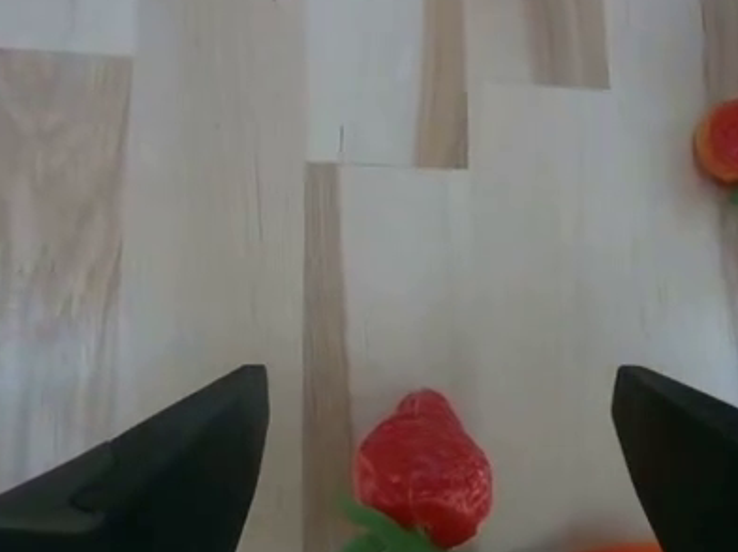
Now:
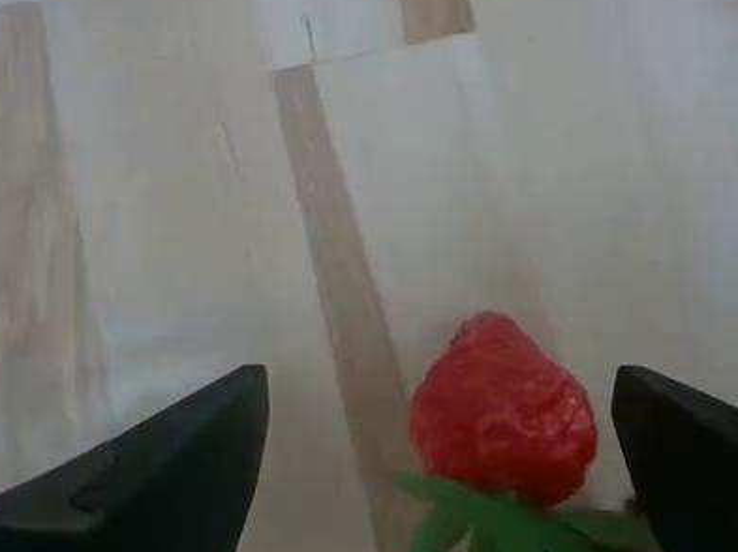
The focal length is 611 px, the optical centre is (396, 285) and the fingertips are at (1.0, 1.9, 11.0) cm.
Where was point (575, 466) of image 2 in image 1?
[472, 521]
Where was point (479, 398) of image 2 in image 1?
[413, 456]
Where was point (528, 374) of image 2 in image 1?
[452, 446]
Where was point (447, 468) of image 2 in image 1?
[378, 502]
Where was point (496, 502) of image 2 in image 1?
[409, 535]
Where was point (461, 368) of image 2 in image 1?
[402, 430]
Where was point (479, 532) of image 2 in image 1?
out of view
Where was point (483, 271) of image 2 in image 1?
[433, 353]
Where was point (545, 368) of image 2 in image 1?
[465, 444]
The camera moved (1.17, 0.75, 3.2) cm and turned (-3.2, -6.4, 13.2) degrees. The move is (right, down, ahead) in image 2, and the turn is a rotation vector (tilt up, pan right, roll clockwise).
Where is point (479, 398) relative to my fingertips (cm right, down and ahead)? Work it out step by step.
Same point in image 1: (413, 456)
Lens distortion: small
With the camera's turn undone = (413, 456) rotated by (3.2, 6.4, -13.2) degrees = (515, 406)
Parallax in x = 515 - 479 = 36 px
Pixels from centre = 515 - 396 = 119 px
Depth = (focal length * move right - pixels from centre * move ahead) / parallax = (611 * 1.17 - 119 * 3.2) / 36 = (714.87 - 380.8) / 36 = 334.07 / 36 = 9.3 cm
Right of the camera = (x - centre x) * depth / focal length = (479 - 396) * 9.3 / 611 = 1.3 cm
Down from the camera = (y - centre y) * depth / focal length = (398 - 285) * 9.3 / 611 = 1.7 cm
From the fingertips = (right, down, depth) - fingertips = (1.3, 1.7, 9.3) - (1.0, 1.9, 11.0) = (0.3, -0.2, -1.7) cm
Is that point where the fingertips would close? yes
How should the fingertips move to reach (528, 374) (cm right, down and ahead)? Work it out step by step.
Same point in image 1: (452, 446)
Lens distortion: small
With the camera's turn undone = (452, 446) rotated by (3.2, 6.4, -13.2) degrees = (552, 388)
Parallax in x = 552 - 528 = 24 px
Pixels from centre = 552 - 396 = 156 px
Depth = (focal length * move right - pixels from centre * move ahead) / parallax = (611 * 1.17 - 156 * 3.2) / 24 = (714.87 - 499.2) / 24 = 215.67 / 24 = 9.0 cm
Right of the camera = (x - centre x) * depth / focal length = (528 - 396) * 9.0 / 611 = 1.9 cm
Down from the camera = (y - centre y) * depth / focal length = (374 - 285) * 9.0 / 611 = 1.3 cm
From the fingertips = (right, down, depth) - fingertips = (1.9, 1.3, 9.0) - (1.0, 1.9, 11.0) = (0.9, -0.6, -2.0) cm
Is that point where the fingertips would close? maybe
